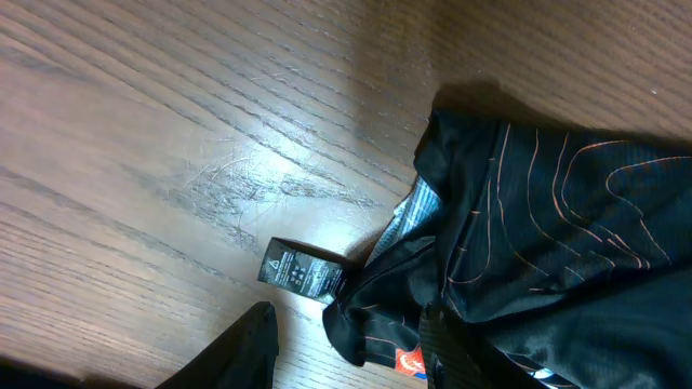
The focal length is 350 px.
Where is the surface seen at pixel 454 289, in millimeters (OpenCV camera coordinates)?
(52, 46, 172)

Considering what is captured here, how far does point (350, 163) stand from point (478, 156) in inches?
2.28

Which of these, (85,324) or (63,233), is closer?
(63,233)

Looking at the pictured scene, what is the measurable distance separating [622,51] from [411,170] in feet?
0.33

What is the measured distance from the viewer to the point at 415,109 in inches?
6.24

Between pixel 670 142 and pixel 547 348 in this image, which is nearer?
pixel 670 142

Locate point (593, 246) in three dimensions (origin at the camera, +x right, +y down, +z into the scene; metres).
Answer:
(0.116, 0.025, 0.165)

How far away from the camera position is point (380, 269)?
0.18 metres

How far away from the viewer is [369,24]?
0.478ft

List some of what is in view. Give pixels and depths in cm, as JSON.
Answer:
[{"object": "black cloth", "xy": [541, 238], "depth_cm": 16.5}]

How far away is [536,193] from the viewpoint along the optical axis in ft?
0.52

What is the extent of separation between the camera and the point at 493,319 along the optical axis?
18.0cm

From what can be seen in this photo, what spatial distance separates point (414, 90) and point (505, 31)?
0.142ft

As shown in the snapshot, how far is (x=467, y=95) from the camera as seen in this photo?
15.6 cm

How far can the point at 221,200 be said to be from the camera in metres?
0.18

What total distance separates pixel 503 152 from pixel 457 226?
38 millimetres

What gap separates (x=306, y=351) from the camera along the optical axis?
21.6cm

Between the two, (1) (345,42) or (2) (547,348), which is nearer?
(1) (345,42)
